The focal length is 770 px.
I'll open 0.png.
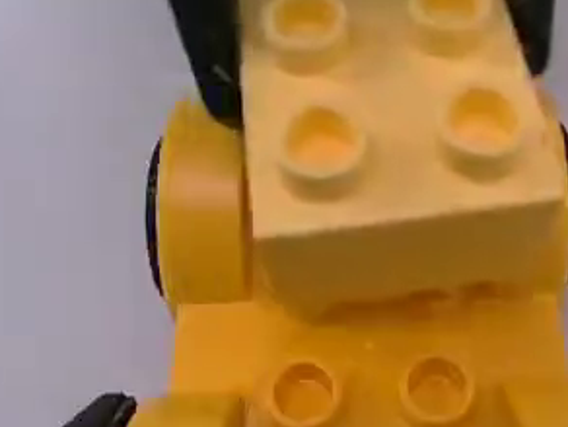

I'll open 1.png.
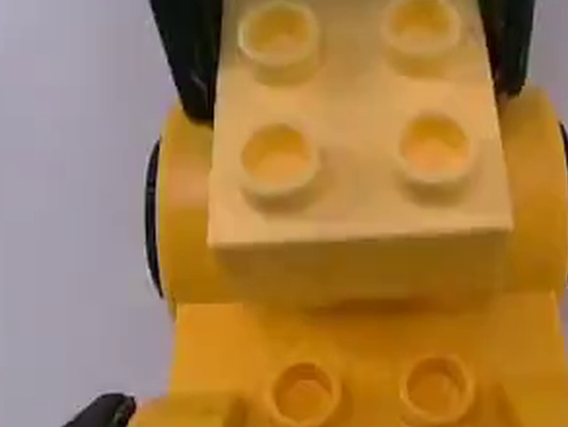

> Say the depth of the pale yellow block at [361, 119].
8.7 cm
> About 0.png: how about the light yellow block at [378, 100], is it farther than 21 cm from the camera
no
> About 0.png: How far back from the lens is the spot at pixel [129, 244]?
14.2 cm
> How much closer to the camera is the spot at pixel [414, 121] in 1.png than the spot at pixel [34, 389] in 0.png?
4.4 cm
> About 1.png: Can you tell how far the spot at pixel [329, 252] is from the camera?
8.5 cm
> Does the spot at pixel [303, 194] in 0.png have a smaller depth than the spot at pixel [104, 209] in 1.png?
yes
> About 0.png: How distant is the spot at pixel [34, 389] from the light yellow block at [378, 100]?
7.8 cm
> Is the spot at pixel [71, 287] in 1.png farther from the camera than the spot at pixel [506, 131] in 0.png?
yes
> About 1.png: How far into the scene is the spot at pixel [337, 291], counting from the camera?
9.2 cm
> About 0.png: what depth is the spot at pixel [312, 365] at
9.7 cm
